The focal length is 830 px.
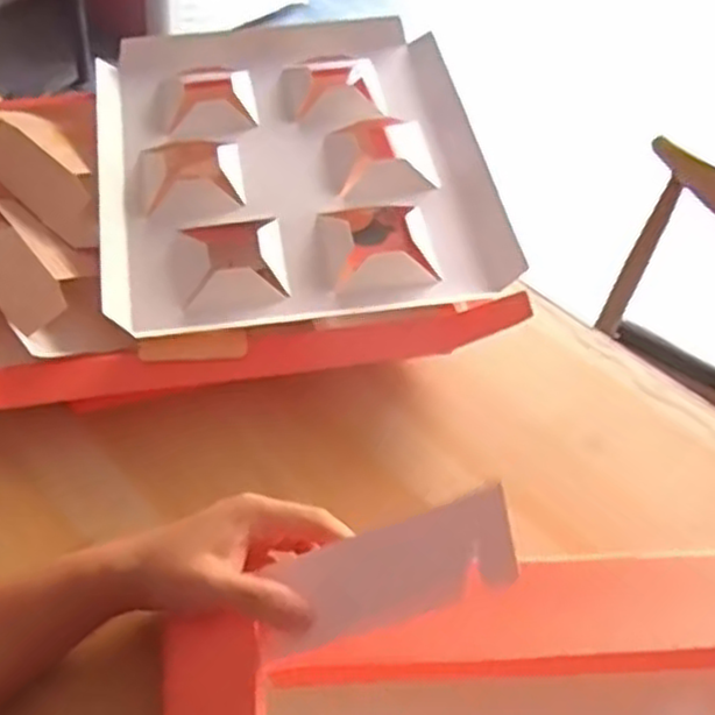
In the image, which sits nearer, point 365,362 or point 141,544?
point 141,544

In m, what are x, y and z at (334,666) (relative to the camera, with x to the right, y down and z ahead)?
(-0.015, 0.175, 0.472)

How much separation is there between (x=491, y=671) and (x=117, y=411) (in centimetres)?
31.9

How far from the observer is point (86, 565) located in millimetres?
468

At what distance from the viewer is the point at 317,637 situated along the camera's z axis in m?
0.437

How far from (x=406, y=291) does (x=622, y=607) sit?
28.0cm

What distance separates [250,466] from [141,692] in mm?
188

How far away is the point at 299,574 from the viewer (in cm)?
46.2

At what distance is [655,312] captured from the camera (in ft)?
4.262

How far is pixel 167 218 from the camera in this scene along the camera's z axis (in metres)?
0.708

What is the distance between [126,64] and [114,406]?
1.352 feet

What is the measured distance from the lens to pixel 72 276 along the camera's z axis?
2.144ft

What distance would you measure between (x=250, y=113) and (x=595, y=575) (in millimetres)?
519

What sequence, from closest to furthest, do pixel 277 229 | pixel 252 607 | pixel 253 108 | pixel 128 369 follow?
pixel 252 607, pixel 128 369, pixel 277 229, pixel 253 108

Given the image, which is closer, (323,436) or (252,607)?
(252,607)

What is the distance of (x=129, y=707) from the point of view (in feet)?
1.553

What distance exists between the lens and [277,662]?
457 mm

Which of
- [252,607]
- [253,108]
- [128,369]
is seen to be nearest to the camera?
[252,607]

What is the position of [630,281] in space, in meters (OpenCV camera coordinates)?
(0.360, -0.102, 1.214)

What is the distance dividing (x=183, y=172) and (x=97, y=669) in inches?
17.16

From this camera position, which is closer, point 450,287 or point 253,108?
point 450,287

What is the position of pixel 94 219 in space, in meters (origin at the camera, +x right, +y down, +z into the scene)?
(-0.225, -0.118, 0.685)

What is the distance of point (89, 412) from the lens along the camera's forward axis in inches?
24.34
